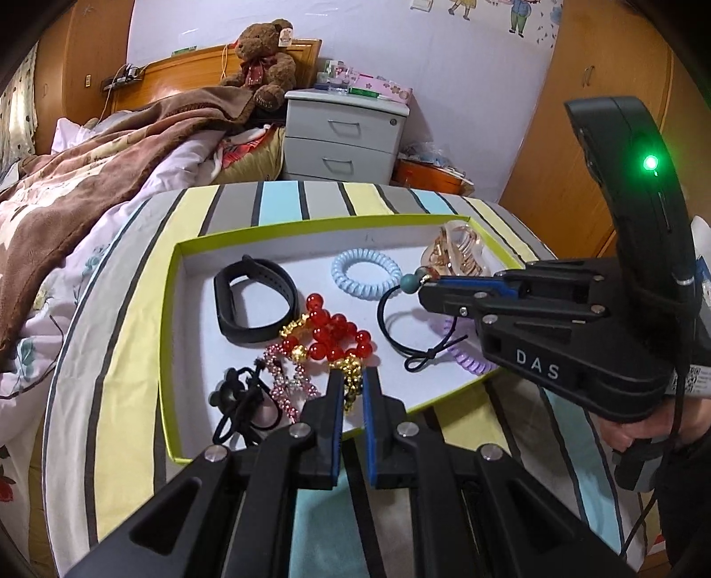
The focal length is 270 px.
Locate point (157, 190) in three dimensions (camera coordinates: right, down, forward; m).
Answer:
(-0.345, -0.203, 0.362)

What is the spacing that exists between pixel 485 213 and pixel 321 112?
2.158 feet

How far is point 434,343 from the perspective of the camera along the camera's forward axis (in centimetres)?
18.2

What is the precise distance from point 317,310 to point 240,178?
707 millimetres

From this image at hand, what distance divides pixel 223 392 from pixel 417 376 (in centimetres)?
11.2

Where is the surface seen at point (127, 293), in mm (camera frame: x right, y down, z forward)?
(-179, -10, 163)

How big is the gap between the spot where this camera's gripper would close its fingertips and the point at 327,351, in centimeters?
2.3

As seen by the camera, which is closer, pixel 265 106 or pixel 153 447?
pixel 153 447

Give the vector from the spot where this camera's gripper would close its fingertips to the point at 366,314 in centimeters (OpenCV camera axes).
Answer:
(1.1, -2.9, 5.8)

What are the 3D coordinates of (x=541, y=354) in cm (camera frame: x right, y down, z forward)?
(6.6, 1.7, 7.7)

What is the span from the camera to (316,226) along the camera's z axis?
0.206 metres

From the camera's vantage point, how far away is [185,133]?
0.476 meters

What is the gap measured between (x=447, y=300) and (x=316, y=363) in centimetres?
8.4

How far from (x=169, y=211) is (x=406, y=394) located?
0.300 metres

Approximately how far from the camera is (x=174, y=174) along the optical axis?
0.409 meters

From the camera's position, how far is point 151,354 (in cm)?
13.8

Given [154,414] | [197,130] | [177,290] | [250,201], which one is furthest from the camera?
[197,130]

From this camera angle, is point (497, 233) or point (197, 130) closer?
point (497, 233)

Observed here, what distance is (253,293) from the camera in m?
0.185

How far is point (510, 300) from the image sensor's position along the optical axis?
0.111 meters

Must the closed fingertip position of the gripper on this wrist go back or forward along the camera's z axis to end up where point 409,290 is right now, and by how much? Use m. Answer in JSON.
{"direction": "forward", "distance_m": 0.042}

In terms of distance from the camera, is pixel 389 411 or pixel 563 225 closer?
pixel 389 411

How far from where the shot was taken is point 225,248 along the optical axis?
0.604ft

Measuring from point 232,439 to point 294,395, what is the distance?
0.040 meters

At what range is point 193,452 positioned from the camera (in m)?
0.102

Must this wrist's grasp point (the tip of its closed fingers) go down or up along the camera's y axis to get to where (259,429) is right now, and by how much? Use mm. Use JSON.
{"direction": "down", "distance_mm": 24}

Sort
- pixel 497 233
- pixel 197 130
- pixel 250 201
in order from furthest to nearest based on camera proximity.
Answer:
pixel 197 130
pixel 497 233
pixel 250 201
